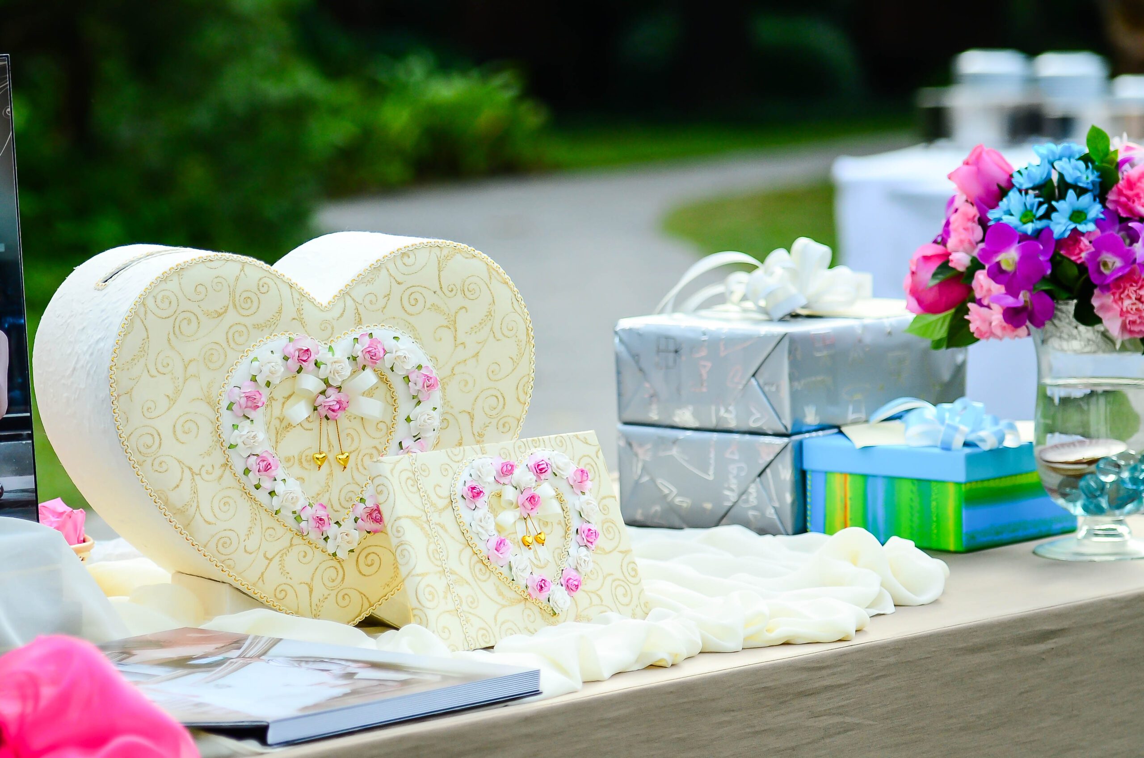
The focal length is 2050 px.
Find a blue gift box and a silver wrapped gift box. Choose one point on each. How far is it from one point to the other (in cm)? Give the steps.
Blue gift box: at (928, 493), depth: about 199.9 cm
Silver wrapped gift box: at (773, 370), depth: about 204.2 cm
Difference across the image: about 19.0 cm
Depth difference = 204.2 - 199.9 = 4.3 cm
Total distance = sqrt(difference across the image^2 + depth difference^2) = sqrt(19.0^2 + 4.3^2) = 19.5 cm
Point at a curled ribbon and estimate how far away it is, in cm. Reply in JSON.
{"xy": [777, 283], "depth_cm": 212.6}
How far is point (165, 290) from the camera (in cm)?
173.2
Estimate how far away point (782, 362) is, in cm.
203.4
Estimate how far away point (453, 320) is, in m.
1.86
